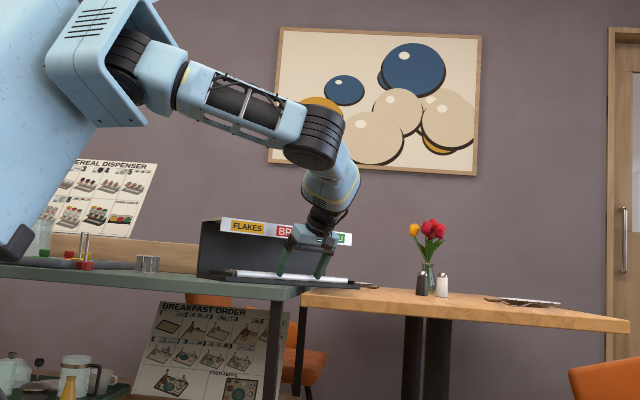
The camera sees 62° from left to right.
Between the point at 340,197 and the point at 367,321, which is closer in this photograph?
the point at 340,197

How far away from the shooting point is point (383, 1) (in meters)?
2.673

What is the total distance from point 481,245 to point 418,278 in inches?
38.76

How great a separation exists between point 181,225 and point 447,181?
1.307 metres

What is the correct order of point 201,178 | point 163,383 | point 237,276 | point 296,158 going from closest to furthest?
point 296,158
point 237,276
point 163,383
point 201,178

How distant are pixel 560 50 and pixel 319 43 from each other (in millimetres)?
1178

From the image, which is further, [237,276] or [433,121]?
[433,121]

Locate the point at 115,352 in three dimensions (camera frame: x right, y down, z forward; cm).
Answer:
(-97.8, 72.9, 252.7)

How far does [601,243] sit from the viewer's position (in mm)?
2440

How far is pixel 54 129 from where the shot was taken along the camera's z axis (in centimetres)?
84.4

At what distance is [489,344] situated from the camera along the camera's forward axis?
2.414 m

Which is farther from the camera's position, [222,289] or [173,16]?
[173,16]

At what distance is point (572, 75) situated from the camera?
255.5 centimetres

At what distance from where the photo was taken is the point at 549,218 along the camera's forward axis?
2472 millimetres

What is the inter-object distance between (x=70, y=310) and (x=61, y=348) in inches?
7.20

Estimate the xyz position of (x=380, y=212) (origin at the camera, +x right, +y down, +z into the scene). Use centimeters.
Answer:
(29.0, 6.0, 253.0)

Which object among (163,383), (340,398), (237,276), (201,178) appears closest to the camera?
(237,276)

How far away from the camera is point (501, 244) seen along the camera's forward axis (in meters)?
2.471

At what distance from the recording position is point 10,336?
2573 mm

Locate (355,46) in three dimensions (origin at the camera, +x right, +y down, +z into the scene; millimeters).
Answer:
(176, -763, 2628)

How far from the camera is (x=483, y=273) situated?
2458 mm

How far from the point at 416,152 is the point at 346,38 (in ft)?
2.209

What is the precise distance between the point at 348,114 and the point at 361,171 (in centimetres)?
28.7
